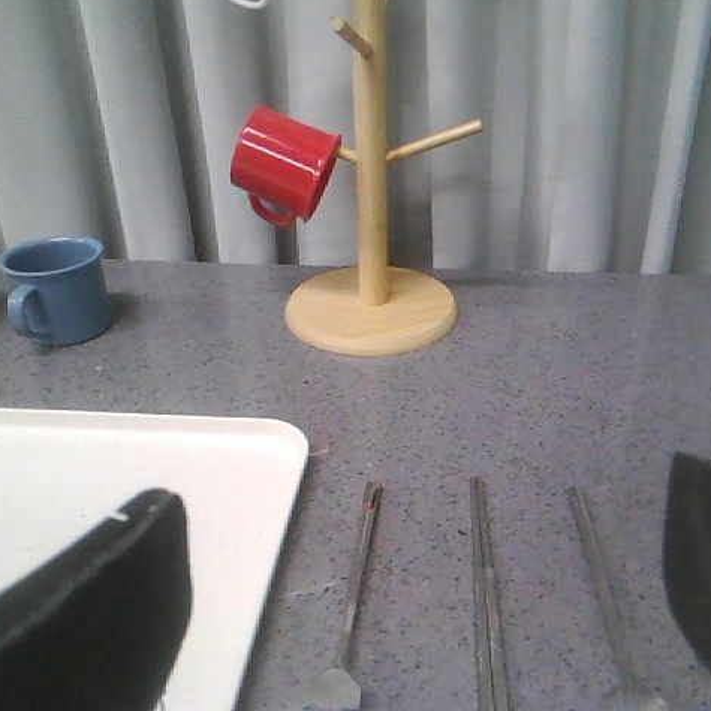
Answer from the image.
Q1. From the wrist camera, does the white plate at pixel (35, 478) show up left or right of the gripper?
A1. left

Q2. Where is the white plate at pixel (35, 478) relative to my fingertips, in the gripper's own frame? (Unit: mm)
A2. 238 millimetres left / 170 millimetres down / 294 millimetres forward

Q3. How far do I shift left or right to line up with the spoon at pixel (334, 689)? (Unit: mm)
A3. 41 millimetres left

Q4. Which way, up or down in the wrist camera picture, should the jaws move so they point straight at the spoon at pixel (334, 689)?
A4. down

